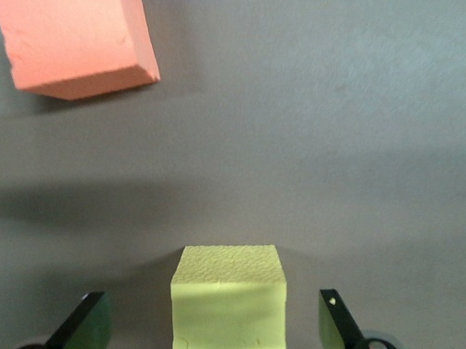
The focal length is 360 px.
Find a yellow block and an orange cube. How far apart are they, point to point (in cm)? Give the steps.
Yellow block: pixel (227, 321), depth ~ 17.7 cm
Orange cube: pixel (67, 17), depth ~ 16.3 cm
Offset across the image ~ 16.3 cm
Depth offset = 17.7 - 16.3 = 1.4 cm
Total distance = sqrt(offset across the image**2 + depth offset**2) = sqrt(16.3**2 + 1.4**2) = 16.4 cm
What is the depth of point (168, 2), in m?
0.219
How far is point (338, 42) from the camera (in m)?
0.223
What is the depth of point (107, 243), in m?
0.233
